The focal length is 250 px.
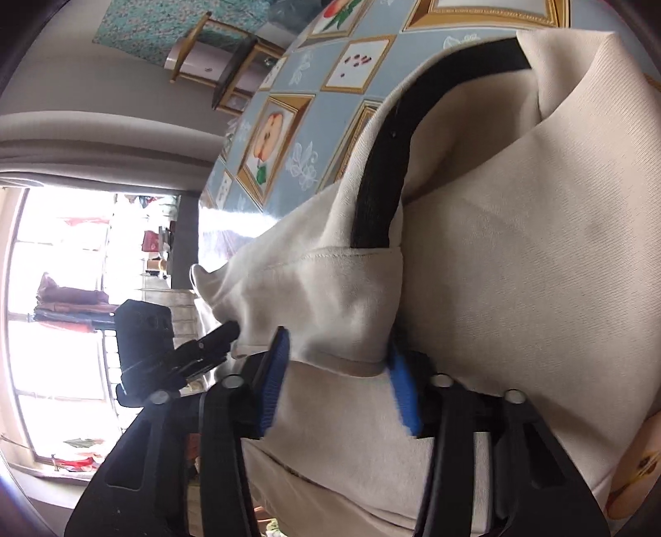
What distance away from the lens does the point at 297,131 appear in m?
0.212

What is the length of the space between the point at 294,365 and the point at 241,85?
1.647m

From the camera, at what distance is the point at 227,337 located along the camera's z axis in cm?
20.1

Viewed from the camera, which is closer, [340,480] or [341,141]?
[340,480]

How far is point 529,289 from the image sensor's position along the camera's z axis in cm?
6.4

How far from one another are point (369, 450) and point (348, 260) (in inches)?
4.05

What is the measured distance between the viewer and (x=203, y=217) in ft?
1.460

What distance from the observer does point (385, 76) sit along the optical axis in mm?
137

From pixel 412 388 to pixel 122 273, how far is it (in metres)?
2.583

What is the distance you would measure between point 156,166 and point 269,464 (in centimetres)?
165.8

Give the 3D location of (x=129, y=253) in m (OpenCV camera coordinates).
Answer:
(-1.880, -0.164, 1.727)

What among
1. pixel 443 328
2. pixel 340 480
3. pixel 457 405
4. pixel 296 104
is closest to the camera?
pixel 457 405

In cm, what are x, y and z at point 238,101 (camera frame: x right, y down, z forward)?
(-63.3, -109.2, 127.2)

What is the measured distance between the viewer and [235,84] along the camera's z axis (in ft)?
2.739

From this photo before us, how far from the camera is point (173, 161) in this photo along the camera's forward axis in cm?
128.4

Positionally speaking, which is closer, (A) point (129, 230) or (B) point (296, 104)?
(B) point (296, 104)

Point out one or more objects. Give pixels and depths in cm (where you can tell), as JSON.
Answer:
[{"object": "cream garment", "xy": [516, 256], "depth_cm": 6.7}, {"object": "bright window", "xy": [62, 251]}, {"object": "wooden chair", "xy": [223, 54]}]

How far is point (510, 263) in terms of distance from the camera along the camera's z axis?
68 mm
